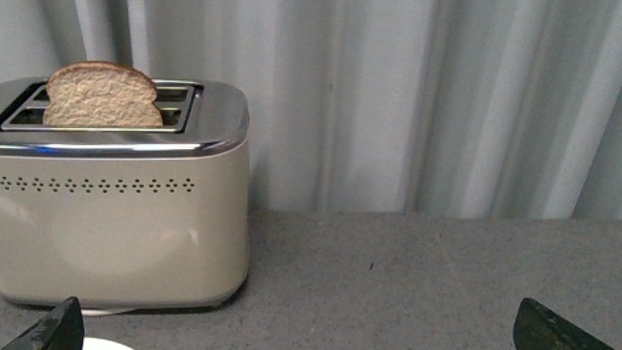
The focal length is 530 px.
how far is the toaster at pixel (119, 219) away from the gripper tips Roughly 353 mm.
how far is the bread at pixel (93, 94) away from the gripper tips Roughly 383 mm.
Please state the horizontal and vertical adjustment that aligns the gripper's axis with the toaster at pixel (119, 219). Left by 113 mm / down by 167 mm.
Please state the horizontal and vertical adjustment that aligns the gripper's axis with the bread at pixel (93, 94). Left by 137 mm / down by 79 mm.
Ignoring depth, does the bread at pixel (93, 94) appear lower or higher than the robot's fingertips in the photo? Higher.
